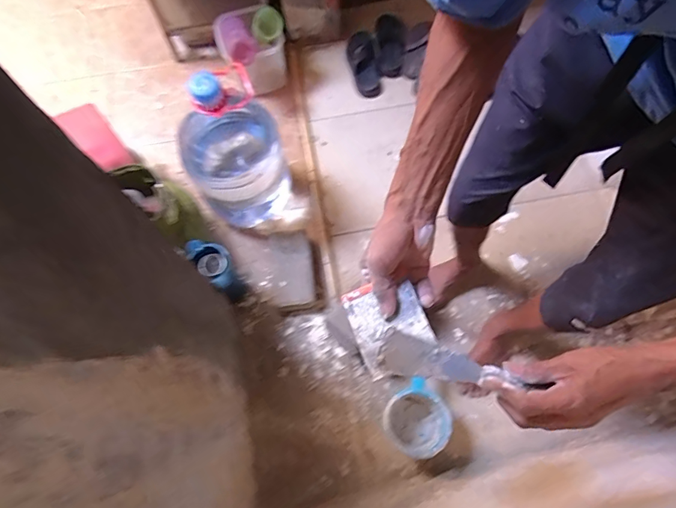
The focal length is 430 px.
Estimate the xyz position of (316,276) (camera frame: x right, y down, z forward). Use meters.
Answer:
(-0.059, 0.063, 1.180)

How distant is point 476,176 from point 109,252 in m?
0.542

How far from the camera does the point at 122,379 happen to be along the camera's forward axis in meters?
0.433

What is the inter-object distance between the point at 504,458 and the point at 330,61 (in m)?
1.294

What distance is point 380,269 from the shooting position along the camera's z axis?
45.3 cm

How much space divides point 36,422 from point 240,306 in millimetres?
857

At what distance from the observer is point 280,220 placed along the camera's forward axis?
1258mm

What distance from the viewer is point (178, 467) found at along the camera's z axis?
1.720 feet

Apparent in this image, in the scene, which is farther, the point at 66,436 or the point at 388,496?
the point at 388,496

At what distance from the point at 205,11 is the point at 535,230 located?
118.9cm

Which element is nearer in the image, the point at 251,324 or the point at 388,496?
the point at 388,496

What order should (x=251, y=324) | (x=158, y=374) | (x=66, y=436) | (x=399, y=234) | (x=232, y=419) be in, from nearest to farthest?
(x=66, y=436) < (x=399, y=234) < (x=158, y=374) < (x=232, y=419) < (x=251, y=324)

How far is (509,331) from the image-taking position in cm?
105.4

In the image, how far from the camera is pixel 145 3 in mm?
1510

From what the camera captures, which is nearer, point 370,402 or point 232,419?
point 232,419

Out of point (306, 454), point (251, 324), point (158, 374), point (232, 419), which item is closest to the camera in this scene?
point (158, 374)

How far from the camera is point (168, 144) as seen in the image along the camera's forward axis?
4.550 ft

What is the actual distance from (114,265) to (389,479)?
82.2 centimetres

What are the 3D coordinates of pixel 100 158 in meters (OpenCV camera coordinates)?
(-0.587, -0.235, 1.045)

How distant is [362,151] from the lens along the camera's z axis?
131.6cm

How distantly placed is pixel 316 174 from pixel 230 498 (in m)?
0.878

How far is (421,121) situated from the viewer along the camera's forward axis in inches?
17.24

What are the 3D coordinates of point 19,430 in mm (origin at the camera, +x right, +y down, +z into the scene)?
(-212, 117, 275)
